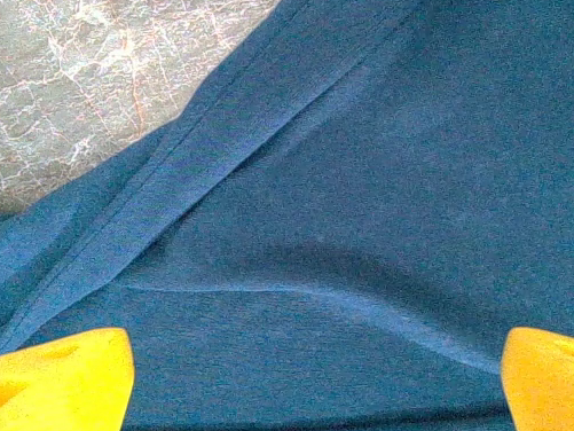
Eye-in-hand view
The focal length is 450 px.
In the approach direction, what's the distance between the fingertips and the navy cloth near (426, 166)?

7.7 centimetres

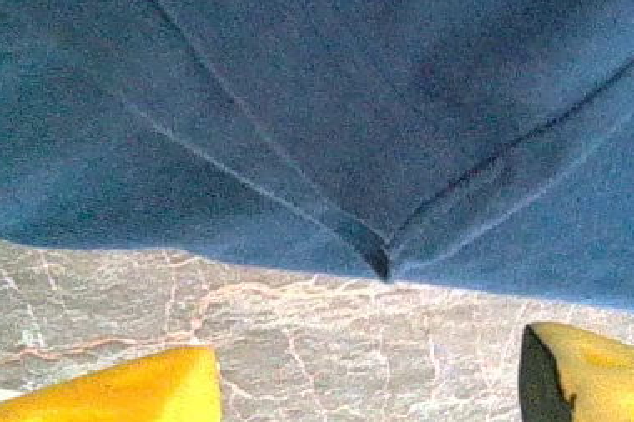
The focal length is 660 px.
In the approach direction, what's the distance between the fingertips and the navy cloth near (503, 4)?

5.7 centimetres

